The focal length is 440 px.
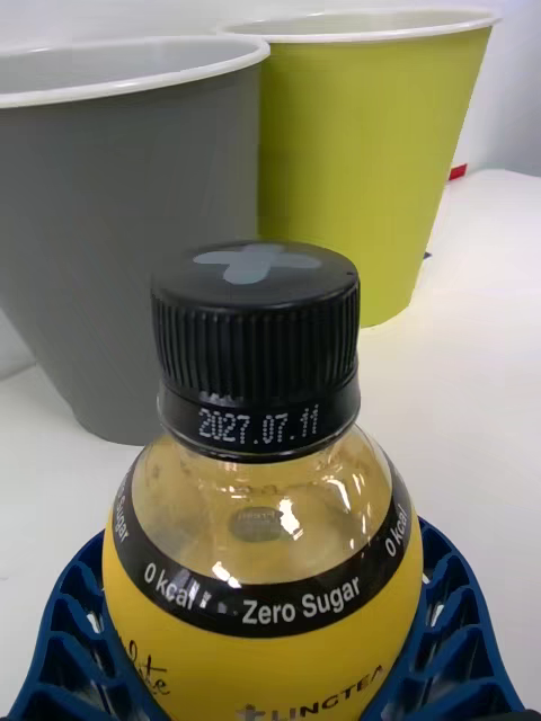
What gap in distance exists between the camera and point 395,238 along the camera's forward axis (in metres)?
0.355

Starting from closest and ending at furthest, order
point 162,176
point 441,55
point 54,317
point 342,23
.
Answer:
point 162,176 < point 54,317 < point 441,55 < point 342,23

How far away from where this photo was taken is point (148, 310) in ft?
0.795

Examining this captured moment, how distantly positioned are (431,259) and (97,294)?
15.78 inches

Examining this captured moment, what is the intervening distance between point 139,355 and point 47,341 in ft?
0.177

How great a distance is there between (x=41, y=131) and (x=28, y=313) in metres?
0.111

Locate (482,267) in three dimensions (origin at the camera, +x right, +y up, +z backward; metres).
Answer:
(0.236, 0.105, -0.486)

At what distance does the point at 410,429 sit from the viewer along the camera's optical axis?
1.062 ft

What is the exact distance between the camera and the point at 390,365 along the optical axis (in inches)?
14.84

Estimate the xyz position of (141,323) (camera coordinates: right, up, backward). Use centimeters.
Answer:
(-7.2, 2.2, -24.8)

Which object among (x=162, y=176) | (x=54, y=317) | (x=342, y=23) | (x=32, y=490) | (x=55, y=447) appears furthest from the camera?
(x=342, y=23)

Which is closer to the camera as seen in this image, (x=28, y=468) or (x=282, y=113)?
(x=282, y=113)

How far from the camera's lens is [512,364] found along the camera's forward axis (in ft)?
1.204

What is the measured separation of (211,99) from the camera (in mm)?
191

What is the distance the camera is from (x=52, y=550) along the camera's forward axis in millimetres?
270

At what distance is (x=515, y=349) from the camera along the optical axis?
0.381 metres

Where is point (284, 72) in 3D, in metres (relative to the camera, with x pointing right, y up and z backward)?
(0.010, 0.180, -0.271)

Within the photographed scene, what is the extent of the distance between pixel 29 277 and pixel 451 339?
335 mm

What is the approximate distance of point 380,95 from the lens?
27.2 cm

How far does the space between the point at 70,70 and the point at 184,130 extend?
18.7cm

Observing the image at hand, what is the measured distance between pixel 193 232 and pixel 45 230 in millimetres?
68

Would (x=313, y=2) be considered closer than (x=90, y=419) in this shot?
No
